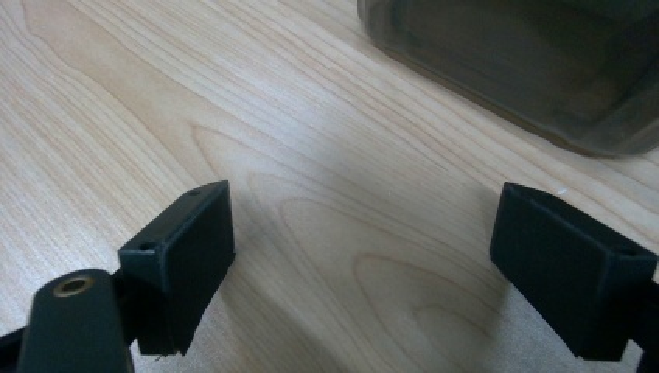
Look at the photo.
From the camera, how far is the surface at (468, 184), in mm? Approximately 113mm.
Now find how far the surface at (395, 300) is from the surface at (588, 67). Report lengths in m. Approximately 0.088m.
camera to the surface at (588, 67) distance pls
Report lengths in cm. 9.8cm from the camera.
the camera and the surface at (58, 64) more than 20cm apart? Nope.
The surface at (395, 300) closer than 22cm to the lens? Yep.
